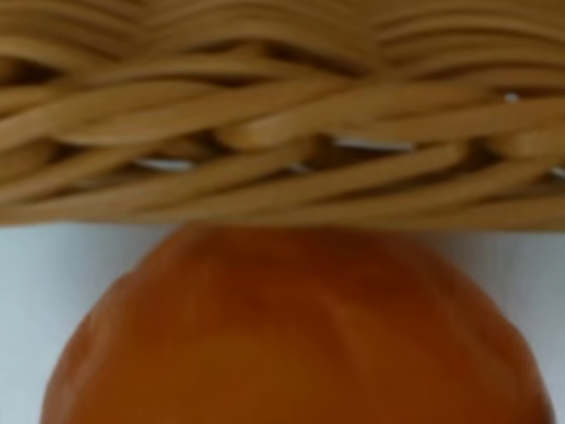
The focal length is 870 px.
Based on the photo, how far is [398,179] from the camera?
0.272 ft

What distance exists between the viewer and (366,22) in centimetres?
10.2

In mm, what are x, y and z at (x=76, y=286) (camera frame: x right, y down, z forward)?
(-36, 13, 153)

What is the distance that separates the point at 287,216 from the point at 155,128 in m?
0.015

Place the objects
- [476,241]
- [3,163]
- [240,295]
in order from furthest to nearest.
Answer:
[476,241] → [240,295] → [3,163]

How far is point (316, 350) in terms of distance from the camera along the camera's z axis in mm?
108

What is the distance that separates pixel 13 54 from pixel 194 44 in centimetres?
1.9

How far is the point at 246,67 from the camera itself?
0.281 feet

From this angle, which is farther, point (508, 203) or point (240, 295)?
point (240, 295)

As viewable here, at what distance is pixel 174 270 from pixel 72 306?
0.041 metres

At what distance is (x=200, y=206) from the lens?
0.269ft

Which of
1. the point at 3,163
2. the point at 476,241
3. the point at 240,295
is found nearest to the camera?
the point at 3,163

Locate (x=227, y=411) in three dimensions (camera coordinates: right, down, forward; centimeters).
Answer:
(-0.7, 2.4, 10.6)

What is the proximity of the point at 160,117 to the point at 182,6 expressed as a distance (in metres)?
0.024

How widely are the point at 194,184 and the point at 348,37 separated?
2.7 cm

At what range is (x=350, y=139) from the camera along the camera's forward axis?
0.082 metres

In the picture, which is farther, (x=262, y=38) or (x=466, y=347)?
(x=466, y=347)

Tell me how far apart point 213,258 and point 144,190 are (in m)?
0.039

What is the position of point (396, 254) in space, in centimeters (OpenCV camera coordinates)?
(1.6, 0.6, 12.5)

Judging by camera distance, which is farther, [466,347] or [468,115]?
[466,347]

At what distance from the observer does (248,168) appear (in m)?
0.082

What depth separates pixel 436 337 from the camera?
113 millimetres

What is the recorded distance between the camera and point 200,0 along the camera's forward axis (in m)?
0.101
